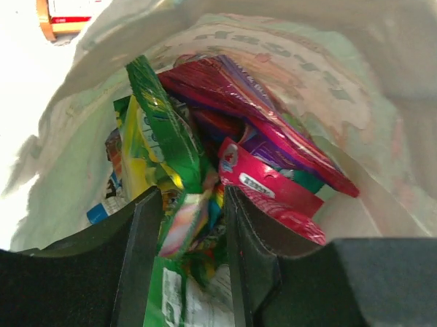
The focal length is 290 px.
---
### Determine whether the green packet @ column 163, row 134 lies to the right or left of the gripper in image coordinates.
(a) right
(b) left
b

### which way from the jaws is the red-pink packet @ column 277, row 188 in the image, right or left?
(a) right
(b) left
a

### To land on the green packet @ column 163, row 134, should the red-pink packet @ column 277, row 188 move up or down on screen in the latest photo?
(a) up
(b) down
a

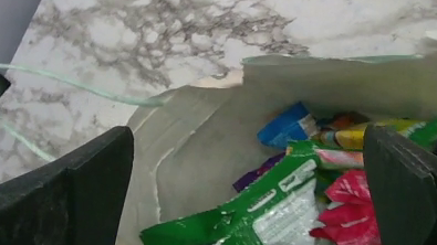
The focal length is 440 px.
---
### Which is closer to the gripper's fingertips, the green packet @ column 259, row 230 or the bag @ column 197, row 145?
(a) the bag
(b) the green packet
b

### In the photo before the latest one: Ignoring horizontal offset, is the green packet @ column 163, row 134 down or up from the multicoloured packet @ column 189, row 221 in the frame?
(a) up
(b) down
a

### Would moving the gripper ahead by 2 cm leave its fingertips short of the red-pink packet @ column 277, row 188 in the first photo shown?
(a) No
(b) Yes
a

